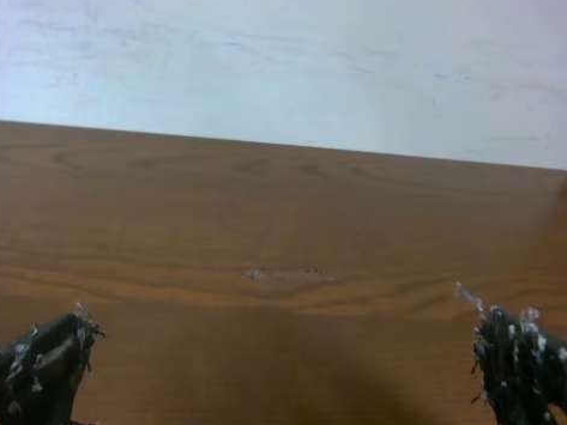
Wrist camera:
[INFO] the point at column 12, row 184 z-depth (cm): 43.2
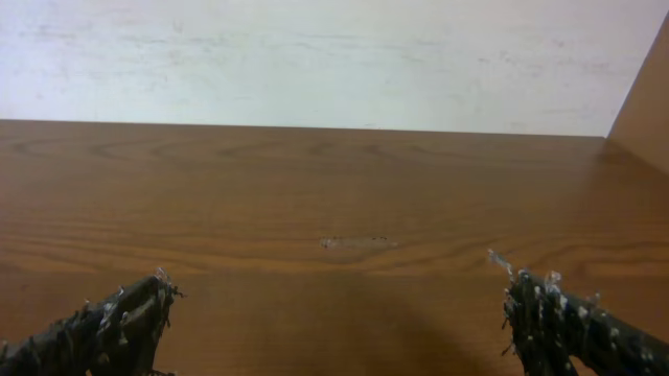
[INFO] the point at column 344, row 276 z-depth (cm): 32.0
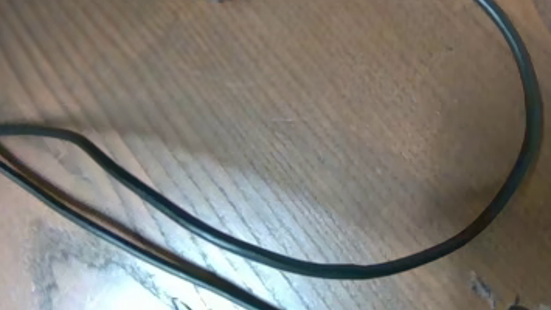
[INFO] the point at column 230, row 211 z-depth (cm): 21.8
